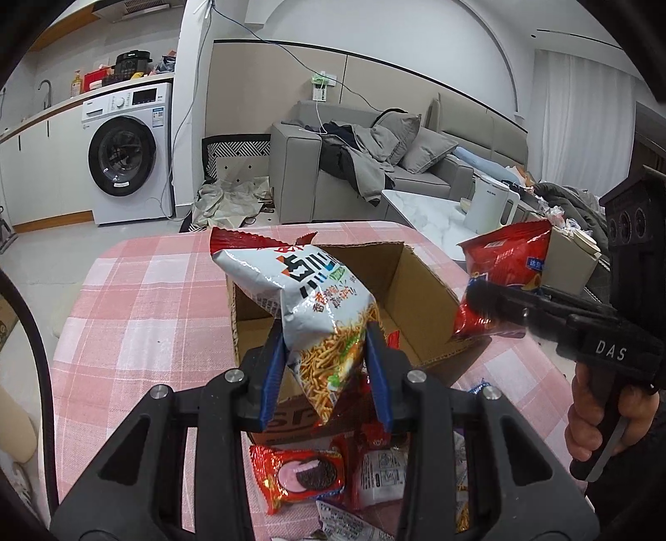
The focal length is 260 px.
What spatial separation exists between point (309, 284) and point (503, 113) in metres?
3.955

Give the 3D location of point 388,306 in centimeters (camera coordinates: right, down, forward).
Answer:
(9.9, 6.9, 39.2)

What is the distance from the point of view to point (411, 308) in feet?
1.119

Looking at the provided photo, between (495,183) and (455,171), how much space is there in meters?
1.032

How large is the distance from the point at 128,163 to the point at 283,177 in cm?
122.2

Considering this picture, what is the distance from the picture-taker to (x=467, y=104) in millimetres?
2162

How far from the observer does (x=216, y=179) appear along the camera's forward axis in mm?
2163

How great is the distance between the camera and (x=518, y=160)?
2739 mm

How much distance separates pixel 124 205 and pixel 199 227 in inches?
26.80

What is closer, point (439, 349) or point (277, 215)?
point (439, 349)

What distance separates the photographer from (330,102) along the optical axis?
2.043 metres

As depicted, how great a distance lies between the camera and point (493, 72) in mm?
2090

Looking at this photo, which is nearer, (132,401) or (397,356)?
(397,356)

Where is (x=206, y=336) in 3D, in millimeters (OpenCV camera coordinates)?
(-168, 105, 324)

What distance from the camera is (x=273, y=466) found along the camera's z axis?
6.98 inches

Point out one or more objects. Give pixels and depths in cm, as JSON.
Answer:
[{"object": "pink-checked table", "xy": [137, 300], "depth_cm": 34.5}, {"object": "noodle-snack bag", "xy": [308, 300], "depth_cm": 11.3}]

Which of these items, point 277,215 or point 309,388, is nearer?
point 309,388

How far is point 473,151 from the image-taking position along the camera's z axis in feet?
8.013
